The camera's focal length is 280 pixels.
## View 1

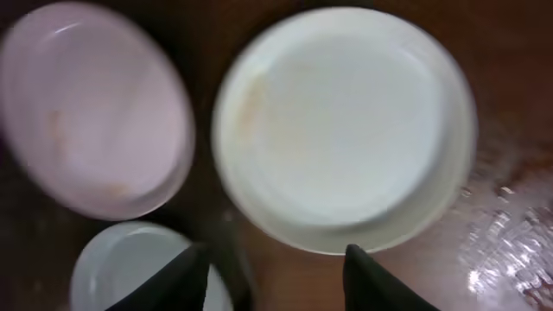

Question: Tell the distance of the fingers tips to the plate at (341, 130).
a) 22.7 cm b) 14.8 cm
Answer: b

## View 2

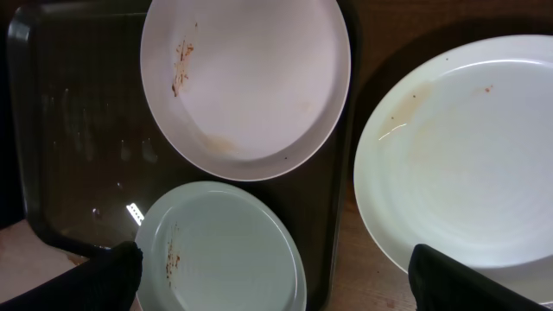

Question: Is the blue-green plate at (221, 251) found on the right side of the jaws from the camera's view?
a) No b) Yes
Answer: a

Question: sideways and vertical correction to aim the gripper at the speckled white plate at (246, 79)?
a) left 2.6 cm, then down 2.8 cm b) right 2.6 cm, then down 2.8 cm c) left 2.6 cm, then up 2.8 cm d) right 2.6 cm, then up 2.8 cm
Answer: c

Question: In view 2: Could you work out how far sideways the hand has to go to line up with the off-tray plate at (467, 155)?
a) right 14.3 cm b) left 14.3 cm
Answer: a

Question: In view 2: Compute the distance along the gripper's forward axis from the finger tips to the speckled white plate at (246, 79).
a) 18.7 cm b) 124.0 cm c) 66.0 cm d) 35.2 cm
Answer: a

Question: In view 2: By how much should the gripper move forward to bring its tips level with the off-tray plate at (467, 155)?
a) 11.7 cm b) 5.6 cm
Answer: a

